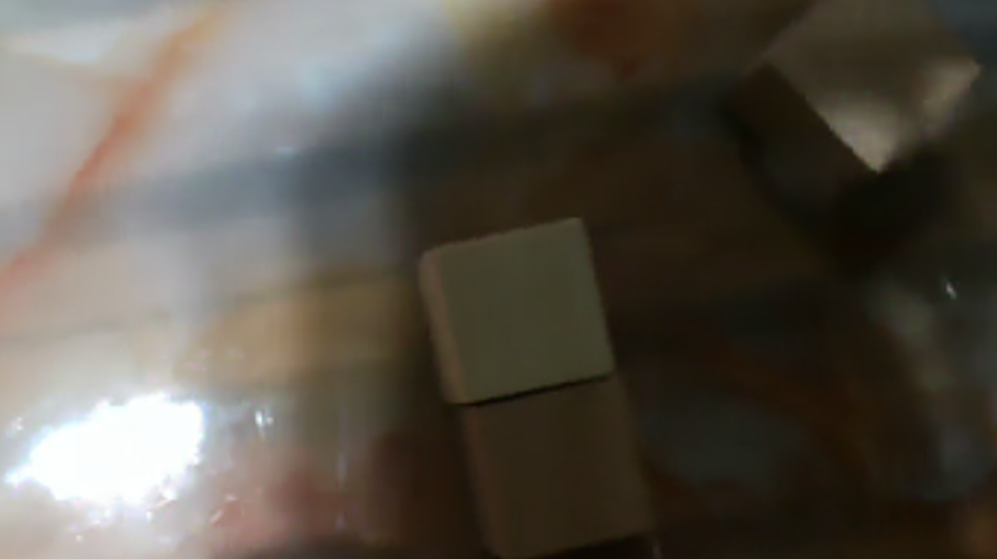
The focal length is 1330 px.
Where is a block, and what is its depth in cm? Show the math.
Location: (510, 283)
Edge pixels: (430, 332), (597, 295)
Span in pixels = sqrt((597 - 430)^2 + (332 - 295)^2) = 171 px
Physical span ≈ 3.2 cm
Depth = focal length * physical span / span in pixels = 1330 * 3.2 / 171 = 24.9 cm
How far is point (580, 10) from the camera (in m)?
0.281
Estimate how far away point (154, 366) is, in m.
0.275
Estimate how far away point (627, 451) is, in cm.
25.1
